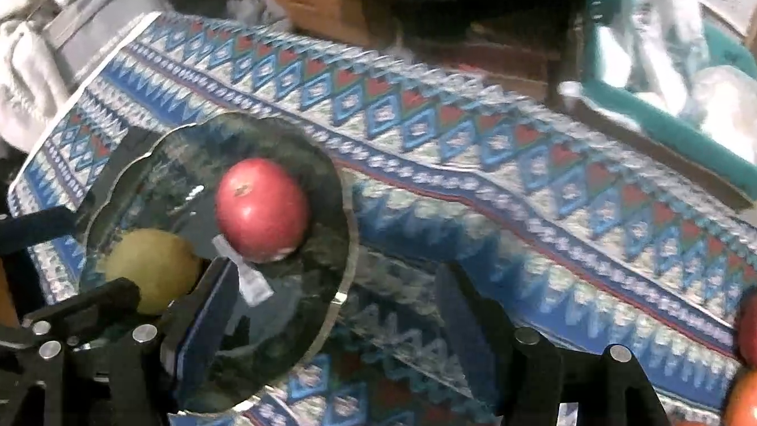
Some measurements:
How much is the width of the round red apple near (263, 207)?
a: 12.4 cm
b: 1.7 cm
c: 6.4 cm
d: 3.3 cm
c
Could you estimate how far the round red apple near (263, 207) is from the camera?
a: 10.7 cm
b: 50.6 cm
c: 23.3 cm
c
